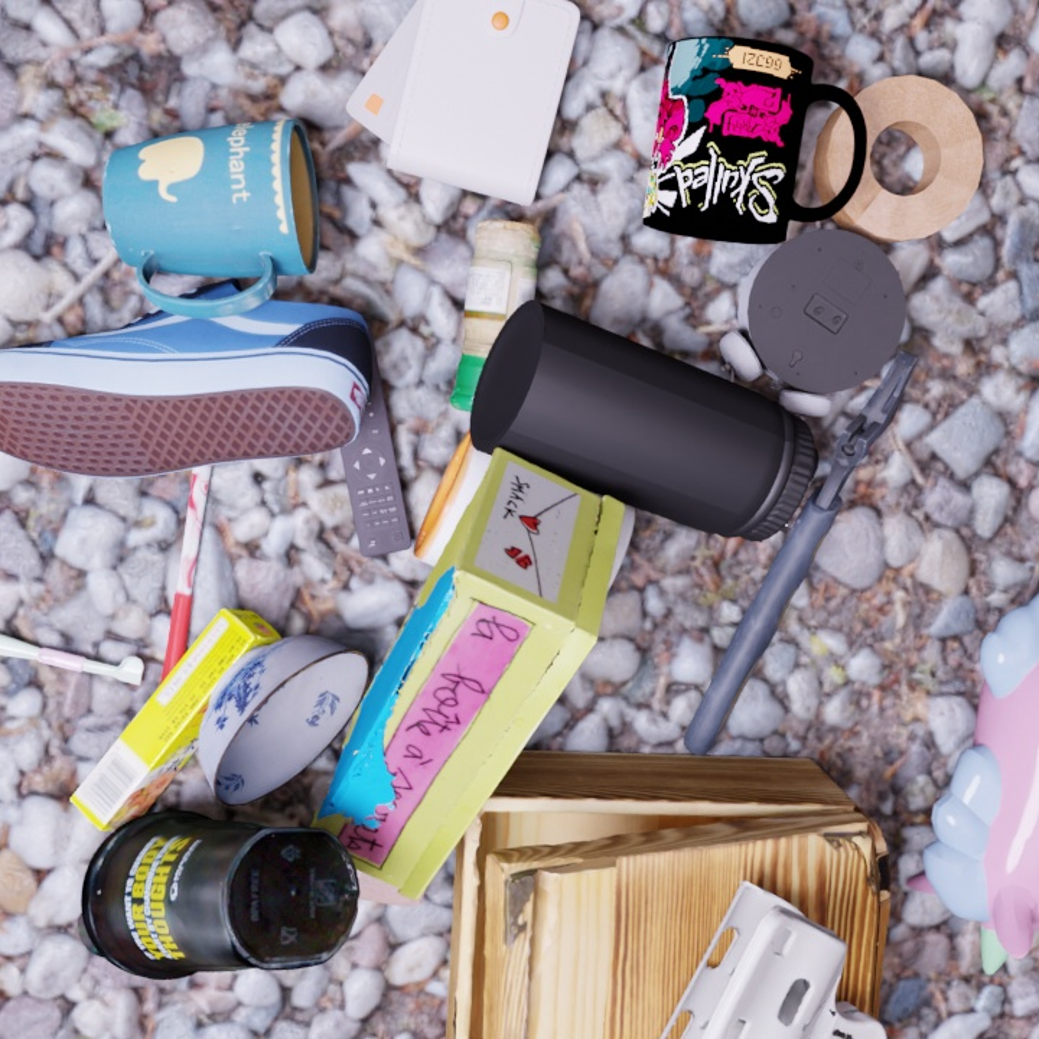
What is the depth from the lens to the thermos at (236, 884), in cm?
71.3
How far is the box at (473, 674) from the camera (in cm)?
70.1
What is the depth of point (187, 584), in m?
0.779
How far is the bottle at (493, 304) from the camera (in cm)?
76.8
